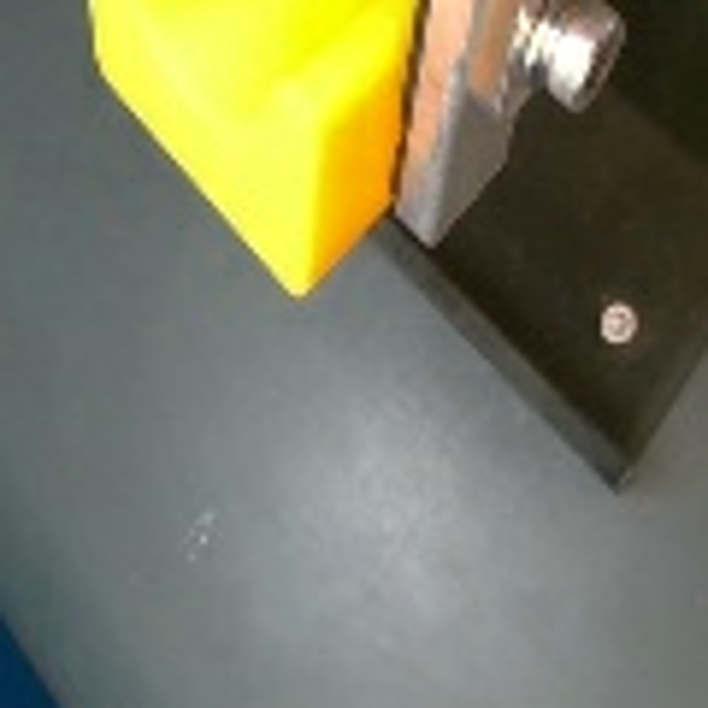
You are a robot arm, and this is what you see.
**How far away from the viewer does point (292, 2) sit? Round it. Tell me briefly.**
Along the camera's viewing axis, point (292, 2) is 14 cm out.

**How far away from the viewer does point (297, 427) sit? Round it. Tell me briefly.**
Along the camera's viewing axis, point (297, 427) is 33 cm out.

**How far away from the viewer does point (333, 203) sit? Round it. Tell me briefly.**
Along the camera's viewing axis, point (333, 203) is 13 cm out.

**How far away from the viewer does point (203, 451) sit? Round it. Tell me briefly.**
Along the camera's viewing axis, point (203, 451) is 34 cm out.

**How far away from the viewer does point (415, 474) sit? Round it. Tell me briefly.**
Along the camera's viewing axis, point (415, 474) is 32 cm out.

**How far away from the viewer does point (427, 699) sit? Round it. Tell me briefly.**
Along the camera's viewing axis, point (427, 699) is 31 cm out.

